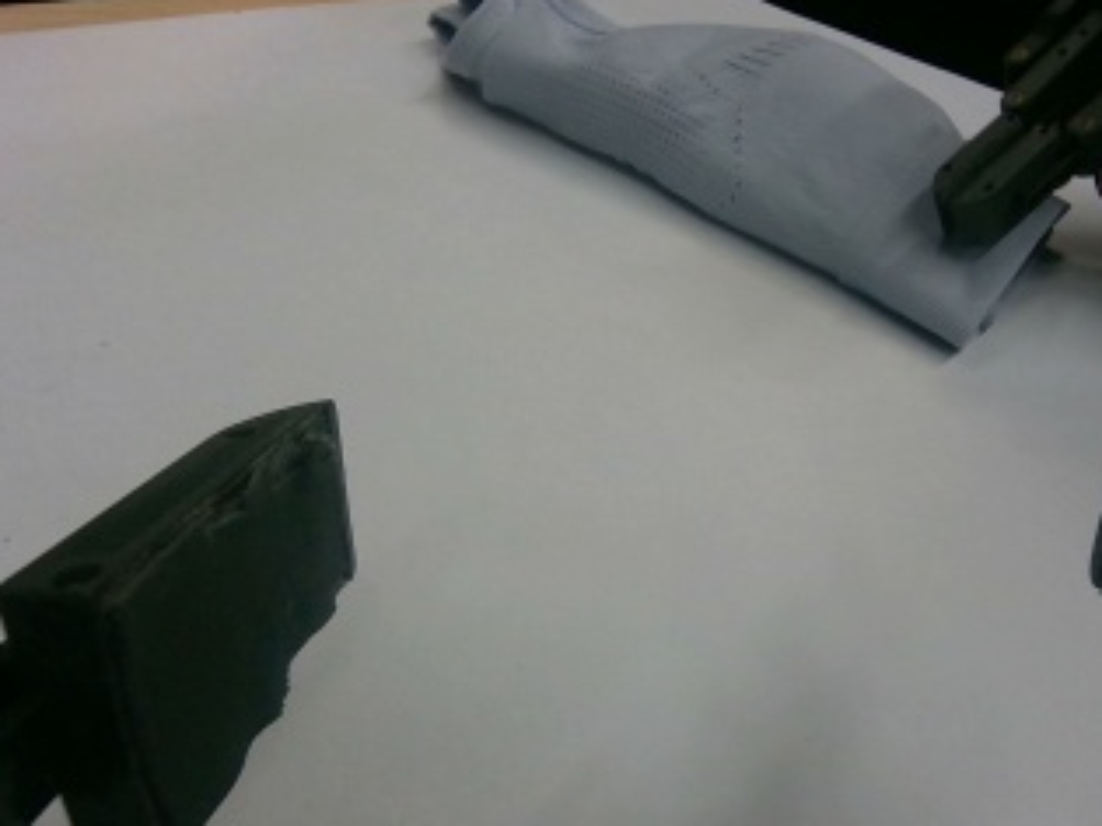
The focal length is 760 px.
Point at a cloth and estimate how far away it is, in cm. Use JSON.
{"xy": [750, 117], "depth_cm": 29.9}
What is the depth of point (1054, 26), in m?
0.276
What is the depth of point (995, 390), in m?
0.262
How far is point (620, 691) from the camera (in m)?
0.155
